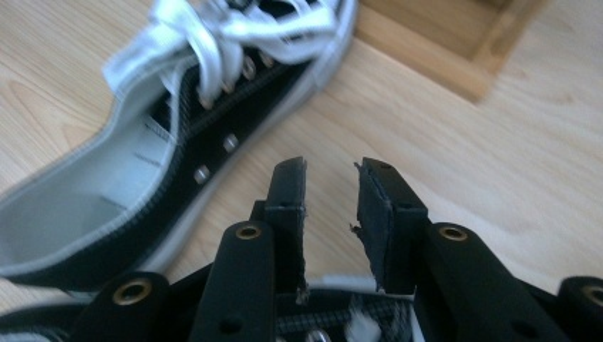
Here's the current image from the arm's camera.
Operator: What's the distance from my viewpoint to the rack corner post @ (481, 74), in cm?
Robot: It's about 21 cm away.
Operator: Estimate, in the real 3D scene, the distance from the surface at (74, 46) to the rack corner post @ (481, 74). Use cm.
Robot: Estimated: 30 cm.
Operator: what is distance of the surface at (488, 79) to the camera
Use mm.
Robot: That's 212 mm.
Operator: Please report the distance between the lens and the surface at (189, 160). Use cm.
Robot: Approximately 14 cm.
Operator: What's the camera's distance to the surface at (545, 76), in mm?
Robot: It's 220 mm away.
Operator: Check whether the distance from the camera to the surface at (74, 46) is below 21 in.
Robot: yes
